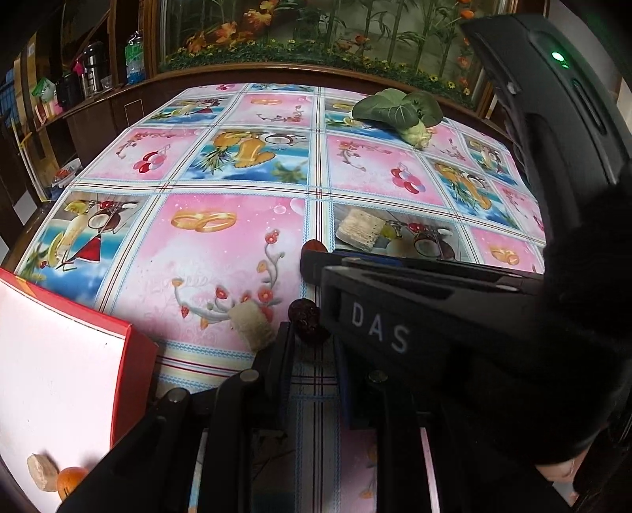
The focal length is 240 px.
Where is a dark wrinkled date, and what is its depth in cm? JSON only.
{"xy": [308, 322], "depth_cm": 12.2}
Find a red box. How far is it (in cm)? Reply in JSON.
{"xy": [134, 355], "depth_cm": 7.8}
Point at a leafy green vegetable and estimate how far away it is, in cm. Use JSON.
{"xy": [399, 111], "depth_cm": 29.2}
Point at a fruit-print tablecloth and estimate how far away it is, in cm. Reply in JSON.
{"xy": [221, 276], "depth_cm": 14.6}
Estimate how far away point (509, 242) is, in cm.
21.6
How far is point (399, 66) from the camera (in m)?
0.858
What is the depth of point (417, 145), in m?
0.306
